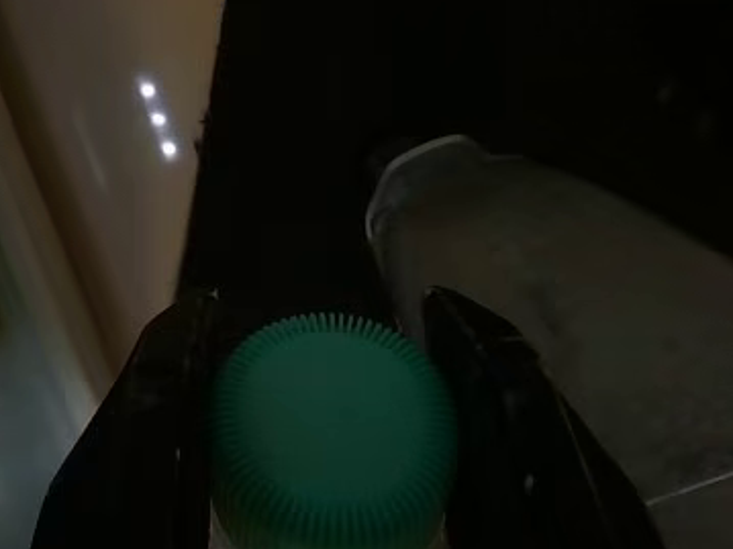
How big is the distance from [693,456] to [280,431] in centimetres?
6.3

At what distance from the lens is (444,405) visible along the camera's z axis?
9.4 cm

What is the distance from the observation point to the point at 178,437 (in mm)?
77

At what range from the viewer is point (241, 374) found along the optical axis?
0.300 feet

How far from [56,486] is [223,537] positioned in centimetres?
2.5

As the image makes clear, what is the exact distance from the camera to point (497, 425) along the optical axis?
0.083 metres

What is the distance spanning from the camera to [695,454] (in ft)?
0.392

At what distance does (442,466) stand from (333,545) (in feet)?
0.048

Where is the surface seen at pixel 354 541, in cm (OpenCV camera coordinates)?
(-0.1, 2.7, 8.5)

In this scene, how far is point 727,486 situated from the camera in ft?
0.375

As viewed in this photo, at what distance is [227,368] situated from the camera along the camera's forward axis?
0.093 metres

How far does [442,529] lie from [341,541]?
1.6 centimetres

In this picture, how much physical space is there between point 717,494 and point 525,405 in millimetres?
46

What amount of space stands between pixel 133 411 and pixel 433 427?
3.3 centimetres

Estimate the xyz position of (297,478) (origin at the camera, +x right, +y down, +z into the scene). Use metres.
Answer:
(-0.007, 0.021, 0.086)

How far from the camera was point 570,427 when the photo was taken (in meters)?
0.081

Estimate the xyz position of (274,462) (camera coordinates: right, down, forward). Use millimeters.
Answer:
(-10, 20, 87)

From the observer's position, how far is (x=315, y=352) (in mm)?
94
